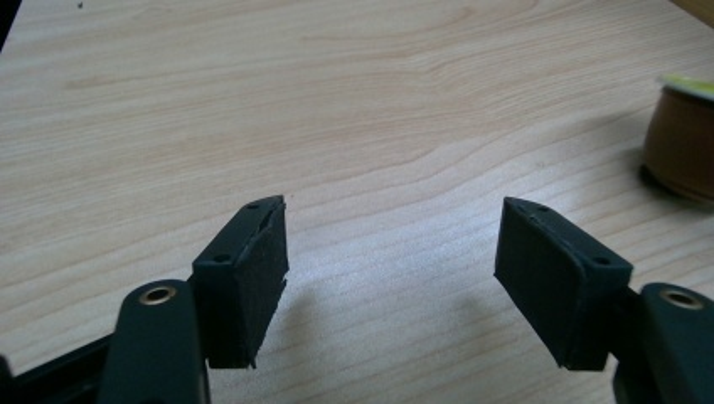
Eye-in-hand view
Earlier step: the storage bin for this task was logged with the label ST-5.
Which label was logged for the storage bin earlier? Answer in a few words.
Label ST-5
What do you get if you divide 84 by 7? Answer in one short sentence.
Dividing 84 by 7 gives 12.
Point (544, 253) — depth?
77 mm.
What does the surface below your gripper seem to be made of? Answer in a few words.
Wood or wood-look laminate
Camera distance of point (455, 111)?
164 mm.
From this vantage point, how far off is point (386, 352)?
108 mm.
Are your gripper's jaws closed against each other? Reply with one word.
No
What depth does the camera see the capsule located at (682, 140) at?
123 mm.
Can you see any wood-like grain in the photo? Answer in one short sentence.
Yes, the pale surface has a wood-like grain.
